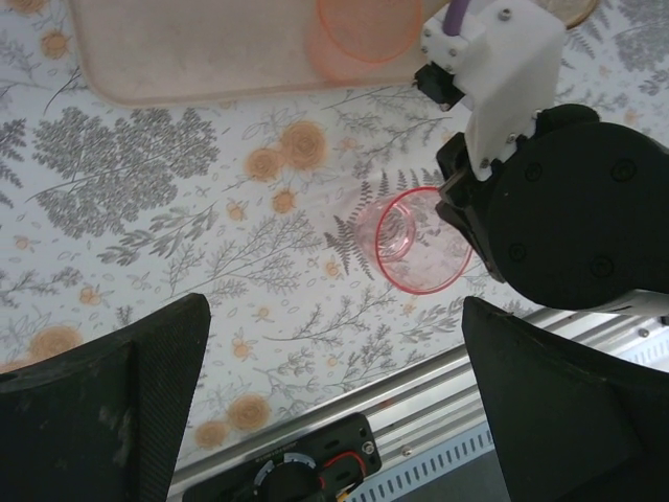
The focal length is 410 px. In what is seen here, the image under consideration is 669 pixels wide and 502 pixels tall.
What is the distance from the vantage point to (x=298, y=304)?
1.326 ft

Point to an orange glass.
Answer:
(365, 26)

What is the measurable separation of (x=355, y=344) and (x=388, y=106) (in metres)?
0.24

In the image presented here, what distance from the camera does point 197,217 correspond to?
36.9 centimetres

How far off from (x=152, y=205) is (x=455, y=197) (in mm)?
263

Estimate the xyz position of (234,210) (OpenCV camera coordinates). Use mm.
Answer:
(-88, -38, 377)

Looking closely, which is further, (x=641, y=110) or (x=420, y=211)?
(x=641, y=110)

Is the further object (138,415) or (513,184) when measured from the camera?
(513,184)

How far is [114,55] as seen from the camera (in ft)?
1.09

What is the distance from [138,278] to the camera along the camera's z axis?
363mm

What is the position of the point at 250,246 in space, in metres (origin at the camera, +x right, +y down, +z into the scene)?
(-0.075, -0.005, 0.385)

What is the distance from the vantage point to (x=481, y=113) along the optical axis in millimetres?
185

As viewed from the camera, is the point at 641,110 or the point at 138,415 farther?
the point at 641,110

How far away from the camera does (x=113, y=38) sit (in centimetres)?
33.1

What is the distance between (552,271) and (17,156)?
38.8cm

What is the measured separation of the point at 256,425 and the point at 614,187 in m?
0.38

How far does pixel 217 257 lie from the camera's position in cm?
37.8

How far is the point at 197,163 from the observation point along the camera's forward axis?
0.36 metres
